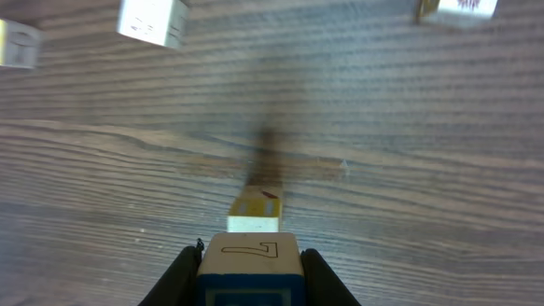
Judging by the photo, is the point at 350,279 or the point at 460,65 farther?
the point at 350,279

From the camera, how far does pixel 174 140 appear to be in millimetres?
228

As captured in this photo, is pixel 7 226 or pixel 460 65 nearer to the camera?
pixel 460 65

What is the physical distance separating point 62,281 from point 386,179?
0.291 m

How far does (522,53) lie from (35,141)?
14.14 inches

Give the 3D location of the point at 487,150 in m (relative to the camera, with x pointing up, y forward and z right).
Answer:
(0.002, 0.216, 0.150)

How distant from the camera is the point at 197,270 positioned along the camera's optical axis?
8.5 centimetres

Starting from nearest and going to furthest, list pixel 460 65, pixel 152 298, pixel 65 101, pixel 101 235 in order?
pixel 152 298 → pixel 460 65 → pixel 65 101 → pixel 101 235

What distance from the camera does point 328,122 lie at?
0.218m

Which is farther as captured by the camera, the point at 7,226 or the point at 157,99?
the point at 7,226

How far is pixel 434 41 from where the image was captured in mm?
203

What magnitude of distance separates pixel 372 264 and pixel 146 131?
204 mm

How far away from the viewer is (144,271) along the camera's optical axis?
9.99 inches

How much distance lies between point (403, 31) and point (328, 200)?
127mm

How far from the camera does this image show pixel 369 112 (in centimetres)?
21.5

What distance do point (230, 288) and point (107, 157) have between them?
7.94 inches

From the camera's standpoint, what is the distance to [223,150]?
0.747 feet

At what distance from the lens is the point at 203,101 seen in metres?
0.221

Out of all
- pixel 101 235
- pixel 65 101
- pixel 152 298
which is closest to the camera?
pixel 152 298

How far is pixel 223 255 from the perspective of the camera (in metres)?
0.084

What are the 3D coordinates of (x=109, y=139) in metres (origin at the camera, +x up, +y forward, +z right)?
(0.011, 0.231, -0.127)

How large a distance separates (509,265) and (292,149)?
184 mm

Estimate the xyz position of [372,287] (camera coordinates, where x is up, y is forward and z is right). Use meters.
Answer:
(-0.107, 0.243, 0.080)
